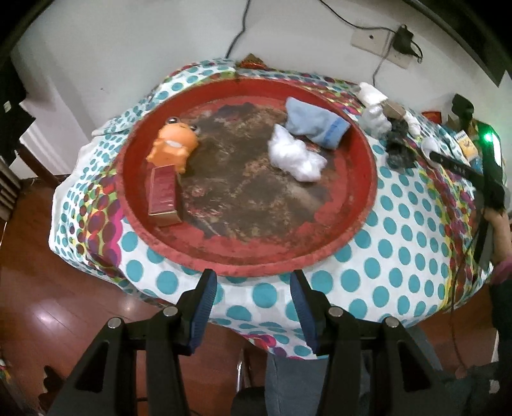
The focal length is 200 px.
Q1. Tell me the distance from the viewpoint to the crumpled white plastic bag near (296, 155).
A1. 20.1 cm.

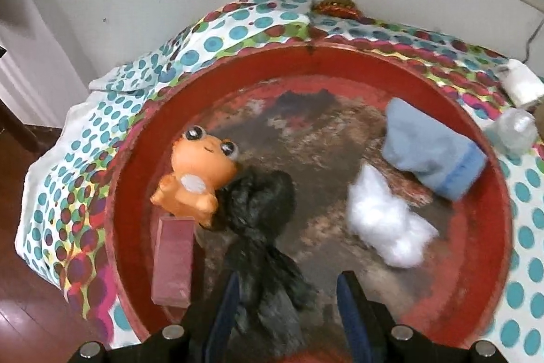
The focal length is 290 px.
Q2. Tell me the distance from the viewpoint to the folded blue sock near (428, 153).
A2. 20.7 cm.

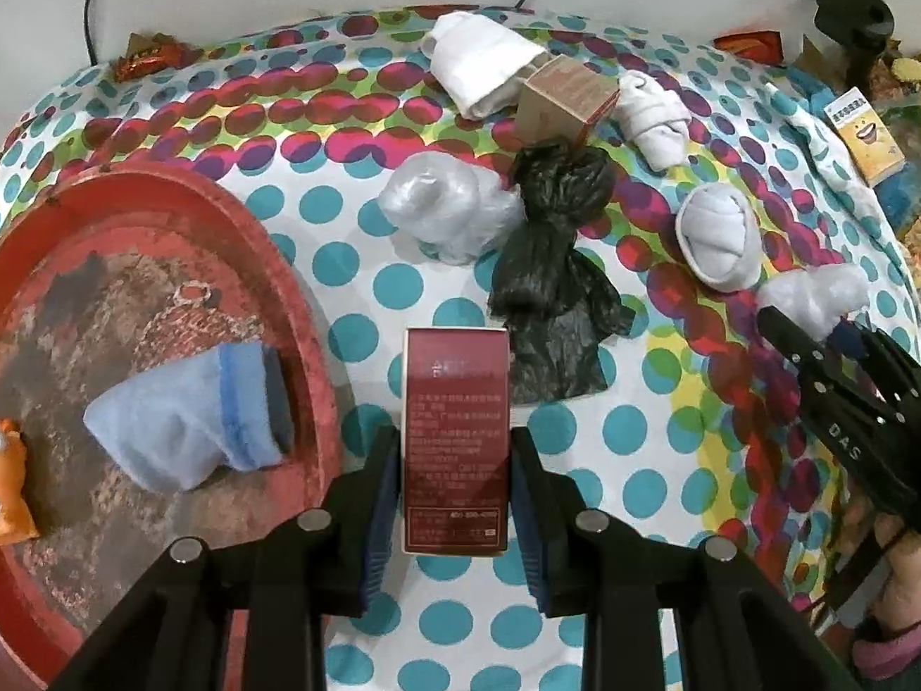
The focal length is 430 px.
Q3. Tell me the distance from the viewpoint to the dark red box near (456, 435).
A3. 10.8 cm.

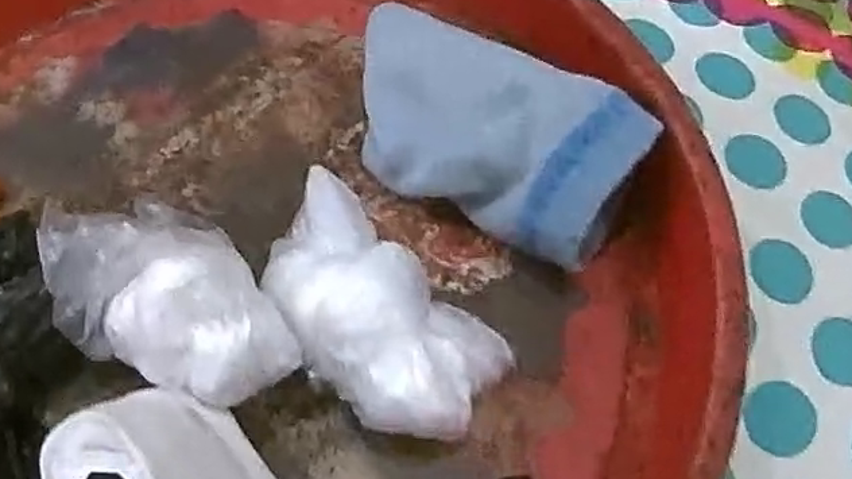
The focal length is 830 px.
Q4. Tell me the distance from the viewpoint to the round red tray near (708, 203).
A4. 20.6 cm.

